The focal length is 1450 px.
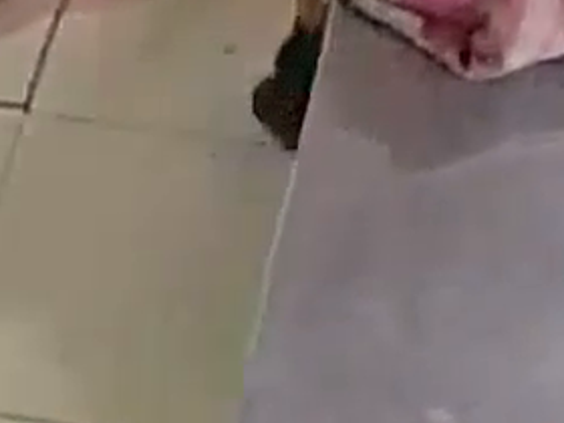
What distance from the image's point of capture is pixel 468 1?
2.320 feet

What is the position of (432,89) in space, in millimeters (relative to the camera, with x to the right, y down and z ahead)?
(74, -60, 712)

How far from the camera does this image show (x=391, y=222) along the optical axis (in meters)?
0.674

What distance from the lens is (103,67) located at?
1.827m

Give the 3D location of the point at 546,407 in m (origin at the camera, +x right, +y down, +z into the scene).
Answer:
(0.114, 0.085, 0.625)

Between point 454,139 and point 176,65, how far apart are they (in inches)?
45.08

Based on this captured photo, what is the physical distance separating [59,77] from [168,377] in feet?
1.478

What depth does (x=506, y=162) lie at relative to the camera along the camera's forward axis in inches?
27.19

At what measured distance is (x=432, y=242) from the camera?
66.9 centimetres

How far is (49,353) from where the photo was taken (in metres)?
1.632

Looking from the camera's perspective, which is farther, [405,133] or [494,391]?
[405,133]

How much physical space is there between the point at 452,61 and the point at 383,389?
0.179 meters

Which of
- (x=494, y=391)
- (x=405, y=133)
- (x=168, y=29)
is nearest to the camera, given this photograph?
(x=494, y=391)

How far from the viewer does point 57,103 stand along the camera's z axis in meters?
1.812

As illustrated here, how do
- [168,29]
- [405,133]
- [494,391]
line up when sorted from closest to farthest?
[494,391] → [405,133] → [168,29]

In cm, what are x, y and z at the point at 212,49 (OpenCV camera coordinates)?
(-8.7, -20.3, 181.8)

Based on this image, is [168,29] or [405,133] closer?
[405,133]

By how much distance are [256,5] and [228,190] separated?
0.268 metres

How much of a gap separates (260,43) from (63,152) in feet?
0.917

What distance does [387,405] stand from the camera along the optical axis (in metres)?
0.625

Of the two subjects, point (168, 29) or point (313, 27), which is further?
point (168, 29)

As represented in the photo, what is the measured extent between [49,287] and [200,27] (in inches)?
15.31

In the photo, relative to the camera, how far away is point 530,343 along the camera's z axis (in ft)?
2.110
